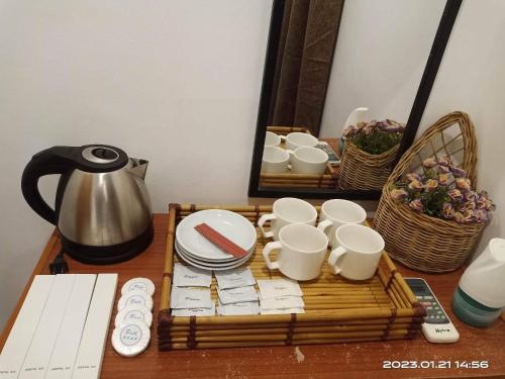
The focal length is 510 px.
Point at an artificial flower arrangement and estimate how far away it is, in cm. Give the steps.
Position in the image: (443, 193)
Endpoints: (399, 180), (494, 209)
Apparent size = √((494 − 399)² + (209 − 180)²) = 99 px
Actual size ≈ 18.4 cm
Depth = focal length × actual size ÷ apparent size = 510 × 18.4 ÷ 99 = 94.8 cm
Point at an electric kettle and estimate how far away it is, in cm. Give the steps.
Position in the image: (94, 201)
Endpoints: (37, 153), (144, 248)
Apparent size = √((144 − 37)² + (248 − 153)²) = 143 px
Actual size ≈ 24.2 cm
Depth = focal length × actual size ÷ apparent size = 510 × 24.2 ÷ 143 = 86.3 cm
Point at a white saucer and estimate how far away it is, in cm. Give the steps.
Position in the image: (219, 224)
Endpoints: (176, 235), (256, 232)
Apparent size = √((256 − 176)² + (235 − 232)²) = 80 px
Actual size ≈ 15.1 cm
Depth = focal length × actual size ÷ apparent size = 510 × 15.1 ÷ 80 = 96.3 cm
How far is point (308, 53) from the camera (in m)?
0.960
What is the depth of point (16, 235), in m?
1.068
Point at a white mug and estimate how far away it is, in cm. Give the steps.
Position in the image: (298, 252)
Endpoints: (265, 261), (327, 244)
Apparent size = √((327 − 265)² + (261 − 244)²) = 64 px
Actual size ≈ 11.3 cm
Depth = focal length × actual size ÷ apparent size = 510 × 11.3 ÷ 64 = 90.0 cm
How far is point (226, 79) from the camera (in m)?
0.939
